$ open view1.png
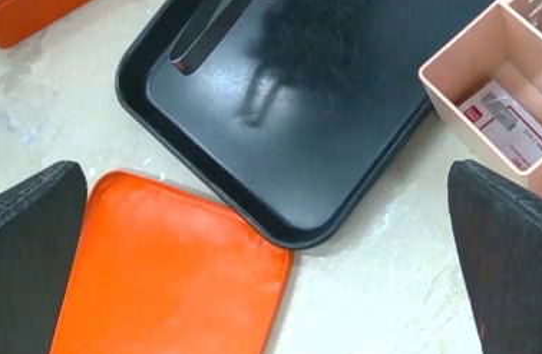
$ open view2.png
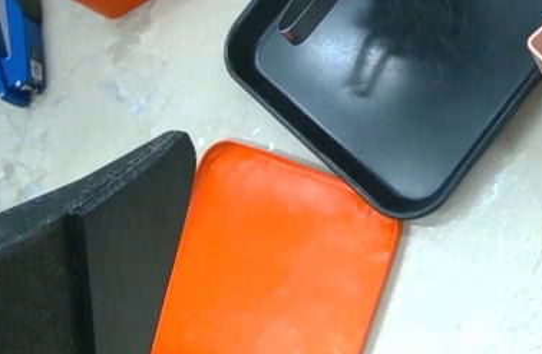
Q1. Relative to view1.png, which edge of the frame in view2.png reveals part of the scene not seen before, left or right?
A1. left

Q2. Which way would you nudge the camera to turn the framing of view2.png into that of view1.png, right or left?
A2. right

